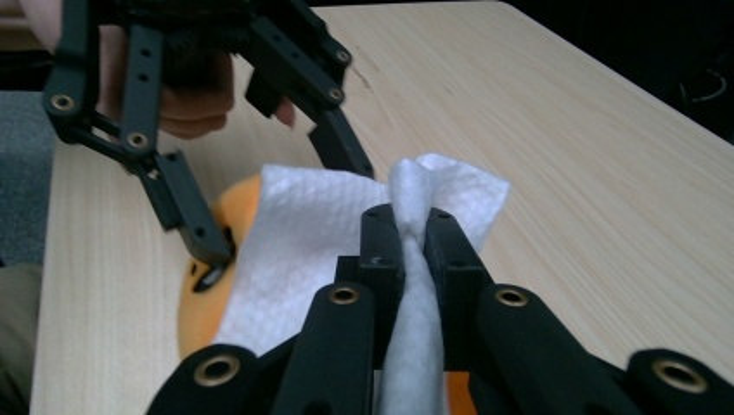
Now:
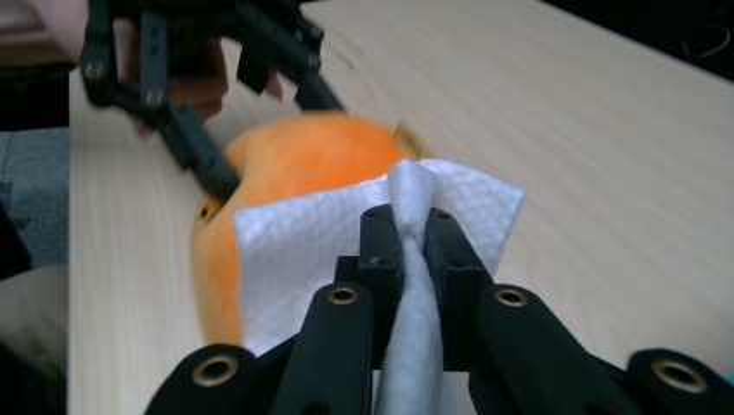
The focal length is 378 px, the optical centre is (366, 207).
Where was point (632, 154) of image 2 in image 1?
[646, 218]
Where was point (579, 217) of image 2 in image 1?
[591, 284]
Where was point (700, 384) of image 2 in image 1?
on the gripper
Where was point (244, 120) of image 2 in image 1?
[252, 137]
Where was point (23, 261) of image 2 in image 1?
out of view
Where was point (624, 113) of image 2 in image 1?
[638, 171]
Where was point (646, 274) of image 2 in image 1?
hidden
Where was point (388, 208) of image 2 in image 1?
moved
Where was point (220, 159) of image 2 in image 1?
moved
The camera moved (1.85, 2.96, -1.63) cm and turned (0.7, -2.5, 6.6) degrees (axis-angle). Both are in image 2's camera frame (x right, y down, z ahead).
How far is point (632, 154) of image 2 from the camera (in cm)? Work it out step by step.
In image 1: (646, 218)
Lens distortion: small
With the camera's turn undone = (646, 218) rotated by (-0.7, 2.5, -6.6) degrees = (672, 189)
Parallax in x = 672 - 632 = 40 px
Pixels from centre = 672 - 366 = 306 px
Depth = (focal length * move right - pixels from centre * move ahead) / parallax = (378 * 1.85 - 306 * (-1.63)) / 40 = (699.3 - (-498.78)) / 40 = 1198.08 / 40 = 30.0 cm
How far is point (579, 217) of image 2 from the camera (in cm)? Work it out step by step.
In image 1: (591, 284)
Lens distortion: small
With the camera's turn undone = (591, 284) rotated by (-0.7, 2.5, -6.6) degrees = (622, 263)
Parallax in y = 263 - 217 = 46 px
Pixels from centre = 263 - 207 = 56 px
Depth = (focal length * move down - pixels from centre * move ahead) / parallax = (378 * 2.96 - 56 * (-1.63)) / 46 = (1118.88 - (-91.28)) / 46 = 1210.16 / 46 = 26.3 cm
